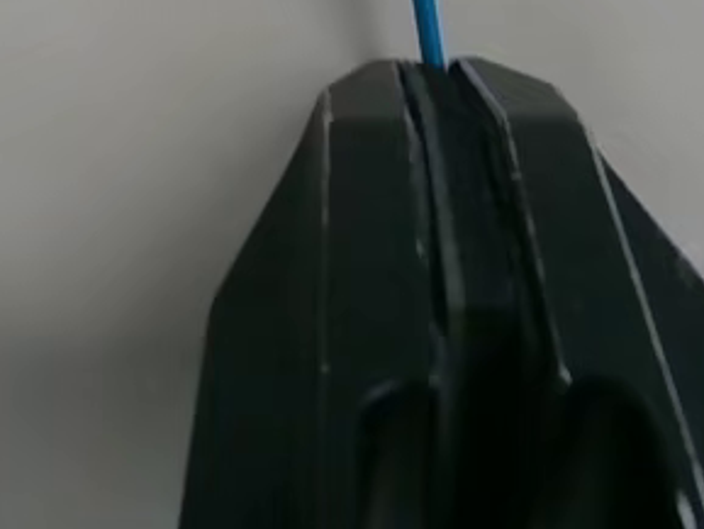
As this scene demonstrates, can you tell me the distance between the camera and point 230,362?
0.206ft

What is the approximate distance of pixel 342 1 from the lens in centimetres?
9.8

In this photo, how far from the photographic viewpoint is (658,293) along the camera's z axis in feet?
0.210

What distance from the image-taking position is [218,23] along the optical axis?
0.097 metres

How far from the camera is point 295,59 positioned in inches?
3.86

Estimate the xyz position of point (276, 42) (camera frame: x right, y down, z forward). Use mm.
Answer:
(-8, -23, 98)

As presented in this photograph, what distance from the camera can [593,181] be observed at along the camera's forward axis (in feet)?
0.224

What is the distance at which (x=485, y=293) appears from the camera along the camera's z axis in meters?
0.062

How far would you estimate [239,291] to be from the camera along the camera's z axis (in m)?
0.066

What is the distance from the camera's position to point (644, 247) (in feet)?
0.219

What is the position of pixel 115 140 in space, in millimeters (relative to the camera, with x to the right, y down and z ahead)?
(-24, -13, 97)

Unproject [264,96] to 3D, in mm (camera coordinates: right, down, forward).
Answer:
(-9, -17, 98)
